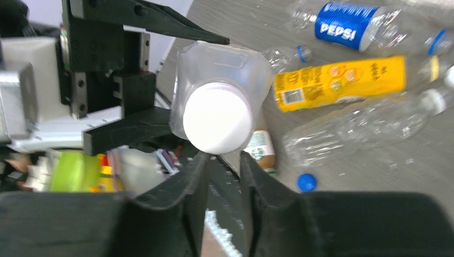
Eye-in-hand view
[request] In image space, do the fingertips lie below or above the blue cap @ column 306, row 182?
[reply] above
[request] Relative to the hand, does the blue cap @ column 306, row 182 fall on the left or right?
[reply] right
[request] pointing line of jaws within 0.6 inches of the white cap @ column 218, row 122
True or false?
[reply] false
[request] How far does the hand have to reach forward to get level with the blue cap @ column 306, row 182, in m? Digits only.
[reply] 0.090
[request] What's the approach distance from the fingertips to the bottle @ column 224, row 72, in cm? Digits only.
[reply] 4.3
